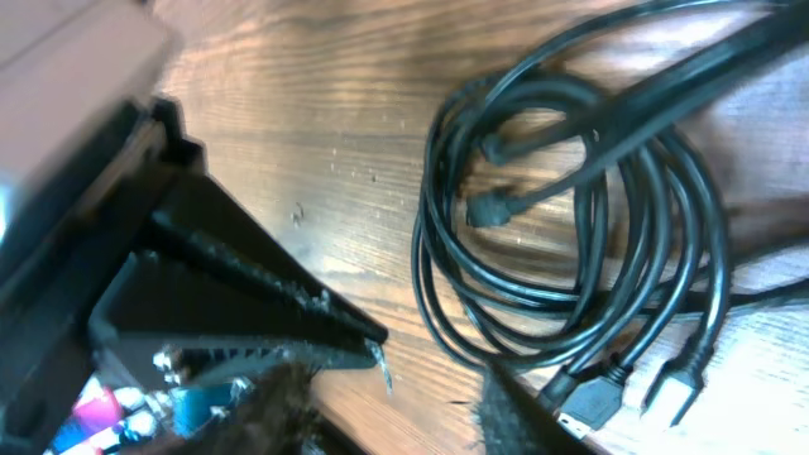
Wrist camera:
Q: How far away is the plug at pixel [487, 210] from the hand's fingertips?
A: 8.5cm
